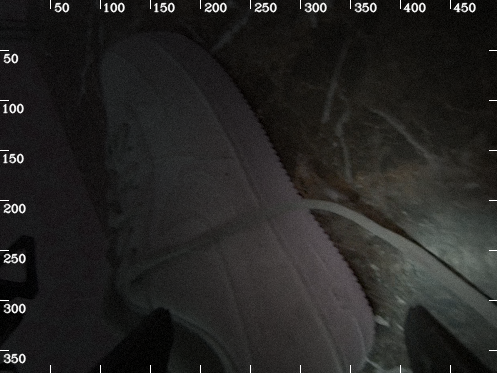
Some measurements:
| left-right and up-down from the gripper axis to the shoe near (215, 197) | Left: 3.8 centimetres, up: 0.8 centimetres. |
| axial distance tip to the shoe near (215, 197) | 6.3 centimetres. |
